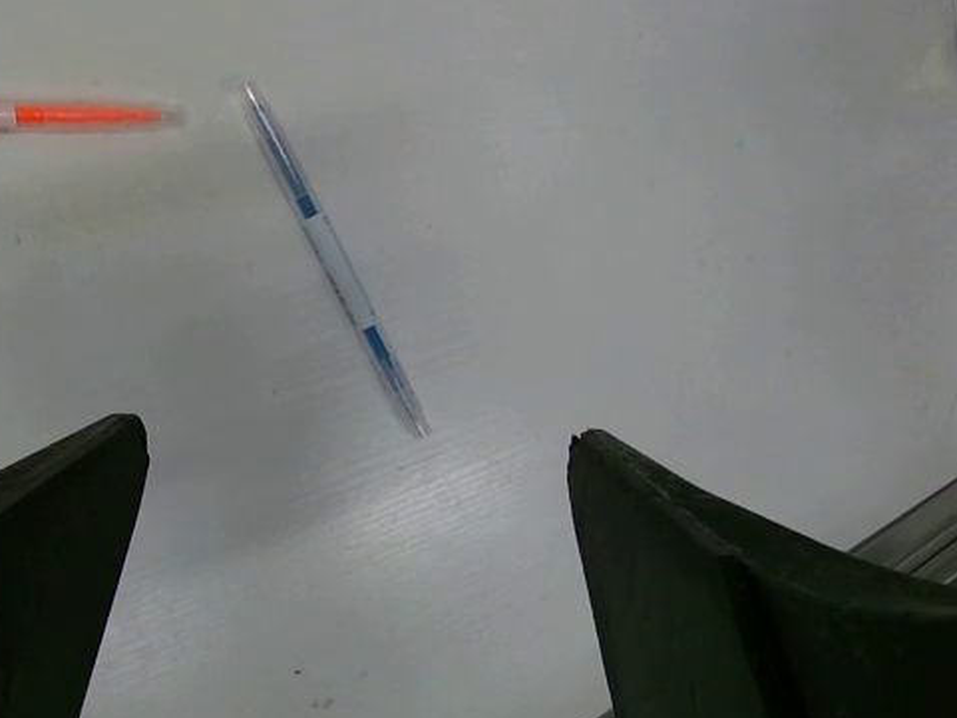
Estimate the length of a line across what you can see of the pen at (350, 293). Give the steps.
Physical span ≈ 15.4 cm
Edges: (243, 87), (424, 434)
Apparent span = √((424 - 243)² + (434 - 87)²) = 391 px
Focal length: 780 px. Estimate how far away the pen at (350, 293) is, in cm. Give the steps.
Distance from the camera = focal length · physical span / apparent span = 780 · 15.4 / 391 = 30.7 cm
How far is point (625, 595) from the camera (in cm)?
11.5
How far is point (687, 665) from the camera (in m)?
0.091
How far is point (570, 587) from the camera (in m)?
0.373
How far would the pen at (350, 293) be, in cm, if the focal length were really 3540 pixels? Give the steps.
Distance from the camera = focal length · physical span / apparent span = 3540 · 15.4 / 391 = 139.4 cm
